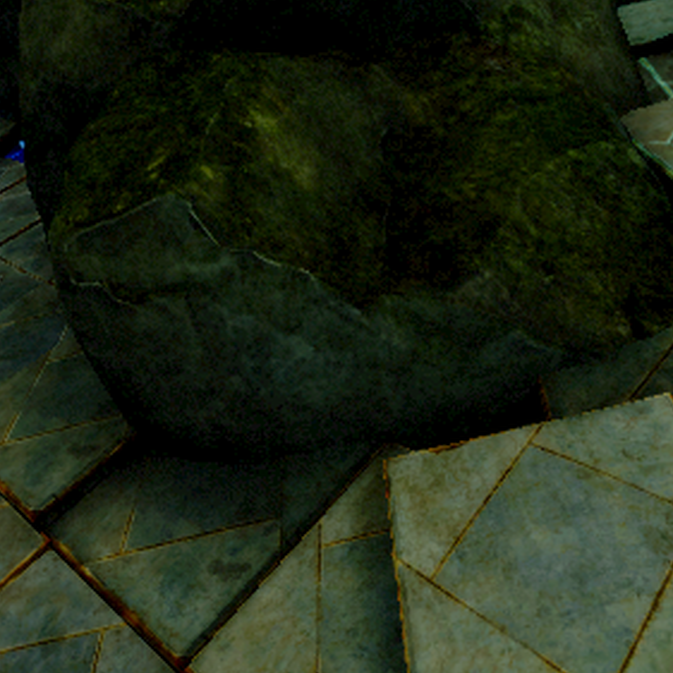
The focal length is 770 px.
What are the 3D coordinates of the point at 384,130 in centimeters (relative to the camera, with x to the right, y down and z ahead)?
(22, -95, 337)

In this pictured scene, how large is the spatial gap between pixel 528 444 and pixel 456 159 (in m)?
1.31

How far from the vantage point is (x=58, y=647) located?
112 inches

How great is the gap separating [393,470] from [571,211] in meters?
1.31

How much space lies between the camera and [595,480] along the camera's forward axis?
247 centimetres

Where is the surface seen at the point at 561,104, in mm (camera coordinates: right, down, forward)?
(1101, -1141, 3569)

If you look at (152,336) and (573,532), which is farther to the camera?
(152,336)

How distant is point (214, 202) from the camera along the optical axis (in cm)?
271

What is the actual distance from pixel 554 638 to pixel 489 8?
3020 mm

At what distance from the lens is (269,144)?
2954mm

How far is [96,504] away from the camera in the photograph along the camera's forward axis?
3.28 m

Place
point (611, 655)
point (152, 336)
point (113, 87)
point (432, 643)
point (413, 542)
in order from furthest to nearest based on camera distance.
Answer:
point (113, 87), point (152, 336), point (413, 542), point (432, 643), point (611, 655)

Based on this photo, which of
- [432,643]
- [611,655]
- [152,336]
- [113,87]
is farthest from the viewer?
[113,87]

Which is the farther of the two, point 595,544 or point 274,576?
point 274,576

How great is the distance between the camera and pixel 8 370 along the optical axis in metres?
4.16

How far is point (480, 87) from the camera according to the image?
3565 mm

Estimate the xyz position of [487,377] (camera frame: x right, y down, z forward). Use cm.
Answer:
(57, 13, 295)

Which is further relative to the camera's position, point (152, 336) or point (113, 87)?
point (113, 87)

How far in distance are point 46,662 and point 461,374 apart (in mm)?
1699

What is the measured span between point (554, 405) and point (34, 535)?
81.6 inches

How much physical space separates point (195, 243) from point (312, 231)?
0.44m

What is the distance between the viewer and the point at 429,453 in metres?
2.72

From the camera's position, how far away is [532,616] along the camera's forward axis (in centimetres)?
222
